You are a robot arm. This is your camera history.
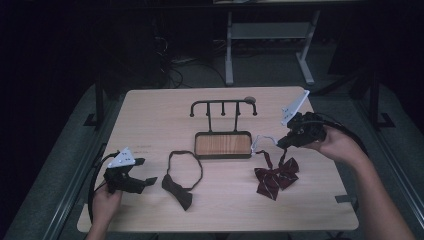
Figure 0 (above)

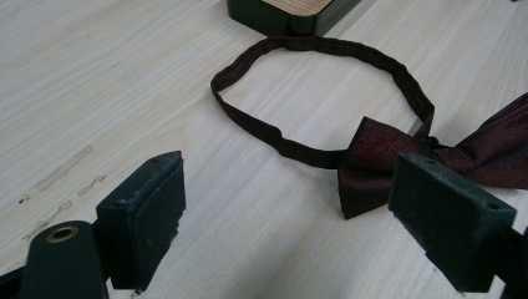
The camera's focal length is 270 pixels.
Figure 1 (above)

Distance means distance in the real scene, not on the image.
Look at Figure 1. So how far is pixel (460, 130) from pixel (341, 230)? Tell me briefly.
My estimate is 4.6 in.
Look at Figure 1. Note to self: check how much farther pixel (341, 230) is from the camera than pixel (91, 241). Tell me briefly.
Pixel (341, 230) is farther by 3.6 in.
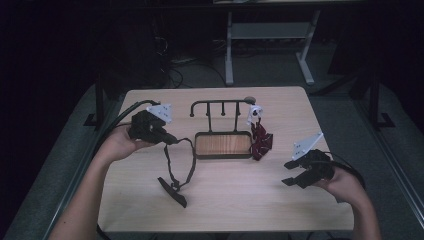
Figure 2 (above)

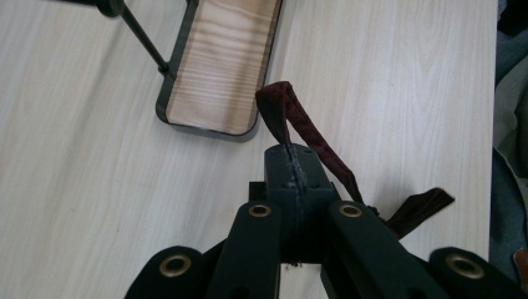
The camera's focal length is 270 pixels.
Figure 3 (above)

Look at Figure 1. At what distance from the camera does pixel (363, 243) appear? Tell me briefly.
Around 5.9 in.
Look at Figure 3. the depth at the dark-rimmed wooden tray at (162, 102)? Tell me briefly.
I'd say 10.5 in.
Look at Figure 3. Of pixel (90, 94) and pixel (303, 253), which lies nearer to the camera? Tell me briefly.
Pixel (303, 253) sits closer.
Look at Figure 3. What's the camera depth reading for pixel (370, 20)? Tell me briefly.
Roughly 11.7 in.
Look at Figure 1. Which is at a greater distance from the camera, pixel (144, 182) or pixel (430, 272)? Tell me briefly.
Farther: pixel (430, 272)
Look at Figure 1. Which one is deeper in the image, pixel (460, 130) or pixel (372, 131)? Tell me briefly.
I'd go with pixel (460, 130).
